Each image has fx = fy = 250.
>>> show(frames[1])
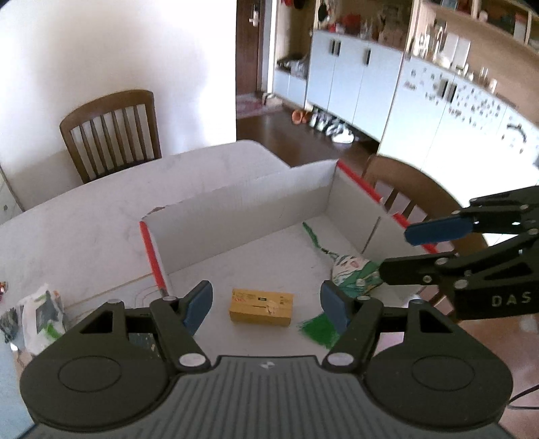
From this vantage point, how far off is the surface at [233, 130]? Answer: Roughly 133.7 centimetres from the viewpoint.
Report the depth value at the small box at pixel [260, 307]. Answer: Estimated at 27.1 centimetres.
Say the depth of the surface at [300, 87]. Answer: 236.2 centimetres, roughly.
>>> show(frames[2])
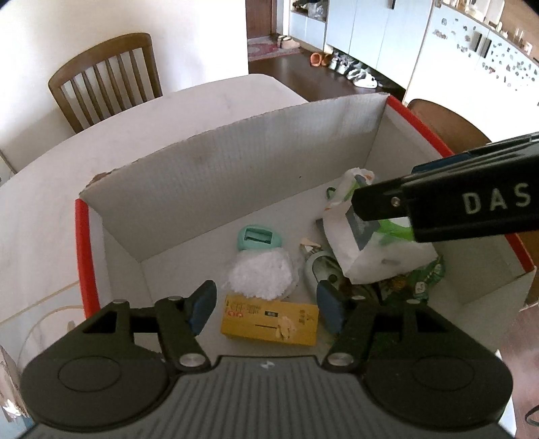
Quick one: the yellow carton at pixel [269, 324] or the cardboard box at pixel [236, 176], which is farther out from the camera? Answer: The cardboard box is the farther one.
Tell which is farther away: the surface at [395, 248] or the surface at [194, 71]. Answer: My answer is the surface at [194, 71].
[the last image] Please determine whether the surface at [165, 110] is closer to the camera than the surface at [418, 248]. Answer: no
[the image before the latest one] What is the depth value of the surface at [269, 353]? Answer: It's roughly 26.3 centimetres from the lens.
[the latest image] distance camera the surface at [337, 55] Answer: Looks like 187.8 centimetres.
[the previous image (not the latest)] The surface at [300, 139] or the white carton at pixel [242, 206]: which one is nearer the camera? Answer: Closer: the white carton at pixel [242, 206]
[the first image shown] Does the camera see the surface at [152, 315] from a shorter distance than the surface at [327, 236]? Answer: yes
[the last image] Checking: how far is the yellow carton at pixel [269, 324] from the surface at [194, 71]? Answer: About 115.2 centimetres, straight-line.
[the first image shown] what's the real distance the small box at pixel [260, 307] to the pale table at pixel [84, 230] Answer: Looks like 34.7 centimetres.
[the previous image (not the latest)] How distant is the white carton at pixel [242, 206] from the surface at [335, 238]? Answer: I'd say 16.0 centimetres.
